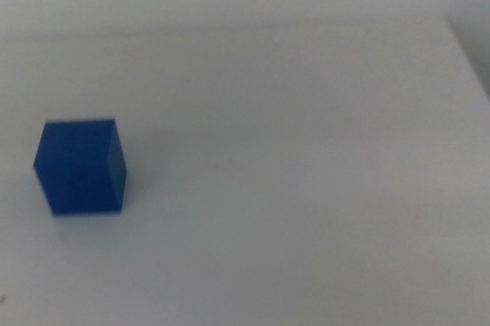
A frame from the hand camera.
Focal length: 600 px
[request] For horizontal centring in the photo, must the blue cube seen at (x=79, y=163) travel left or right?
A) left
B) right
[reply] B
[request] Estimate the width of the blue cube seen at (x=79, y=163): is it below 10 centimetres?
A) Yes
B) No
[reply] A
